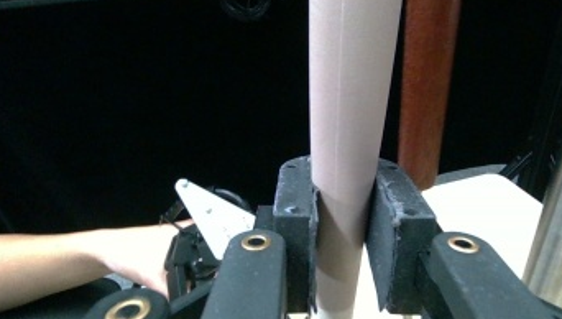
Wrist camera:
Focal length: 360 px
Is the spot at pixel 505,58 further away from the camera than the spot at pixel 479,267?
Yes
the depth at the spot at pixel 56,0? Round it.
86 cm
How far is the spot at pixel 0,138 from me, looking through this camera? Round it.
106 cm
